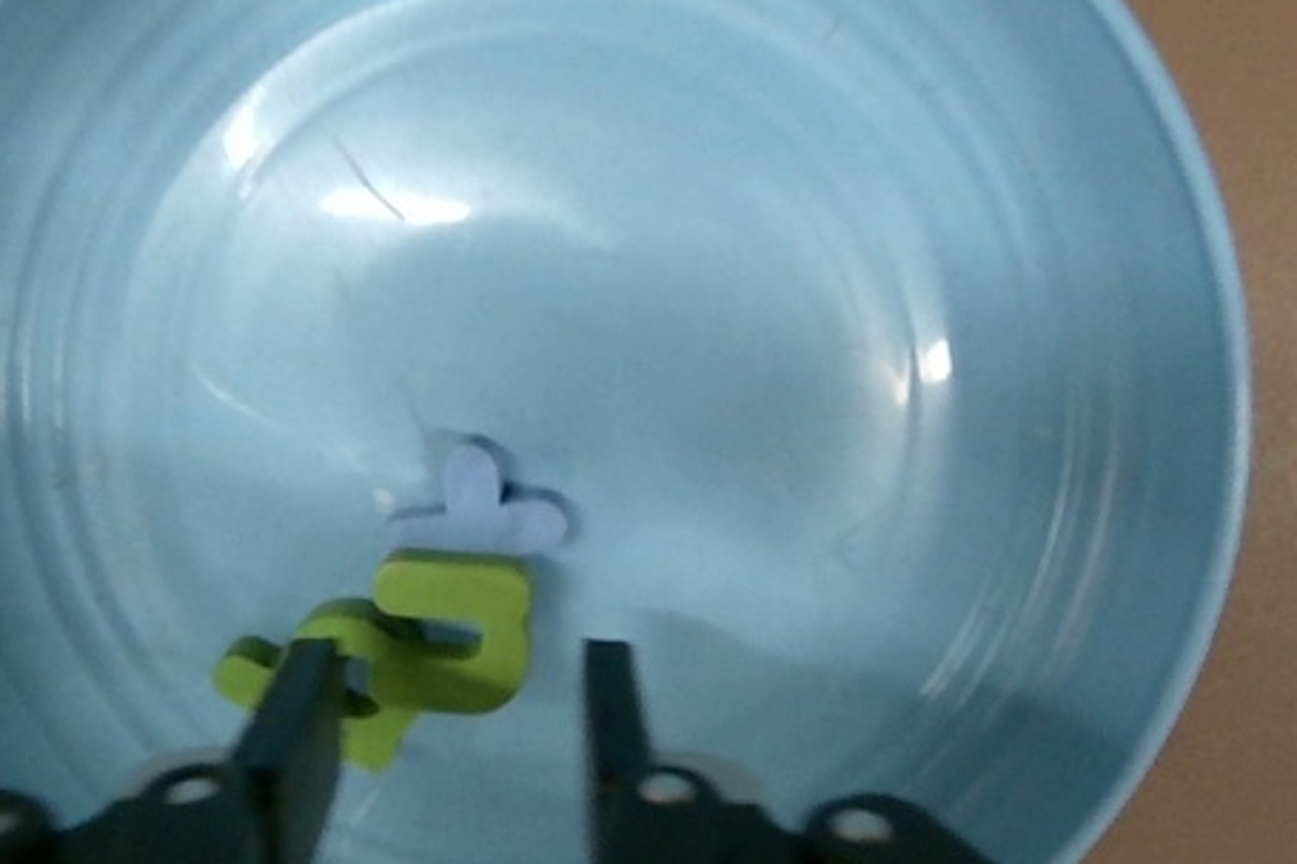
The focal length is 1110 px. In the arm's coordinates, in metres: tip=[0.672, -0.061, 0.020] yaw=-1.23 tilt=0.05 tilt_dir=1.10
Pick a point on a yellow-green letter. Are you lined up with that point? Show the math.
Yellow-green letter: at (426, 657)
Where the gripper would land: (462, 715)
Gap right in the picture ~ -0.005 m
Gap up in the picture ~ 0.009 m
Picture right, in the arm's axes = (cos(yaw), sin(yaw)) = (cos(-1.23), sin(-1.23)) = (0.334, -0.942)
Picture up, in the arm's axes = (-sin(yaw), cos(yaw)) = (0.942, 0.334)
Move = gap right * picture right + gap up * picture up = -0.005 * (0.334, -0.942) + 0.009 * (0.942, 0.334) = (0.007, 0.008) m
New position = tip + move = (0.672, -0.061) + (0.007, 0.008) = (0.679, -0.053) m
Distance to move = sqrt(0.007**2 + 0.008**2) = 0.011 m
Lined up (within 0.02 m)? 0.011 < 0.02, so yes
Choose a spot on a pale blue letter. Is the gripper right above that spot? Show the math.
Pale blue letter: at (483, 494)
Where the gripper would land: (462, 715)
Gap right in the picture ~ 0.003 m
Gap up in the picture ~ 0.034 m
Picture right, in the arm's axes = (cos(yaw), sin(yaw)) = (cos(-1.23), sin(-1.23)) = (0.334, -0.942)
Picture up, in the arm's axes = (-sin(yaw), cos(yaw)) = (0.942, 0.334)
Move = gap right * picture right + gap up * picture up = 0.003 * (0.334, -0.942) + 0.034 * (0.942, 0.334) = (0.033, 0.009) m
New position = tip + move = (0.672, -0.061) + (0.033, 0.009) = (0.705, -0.052) m
Distance to move = sqrt(0.033**2 + 0.009**2) = 0.034 m
Lined up (within 0.02 m)? 0.034 >= 0.02, so no
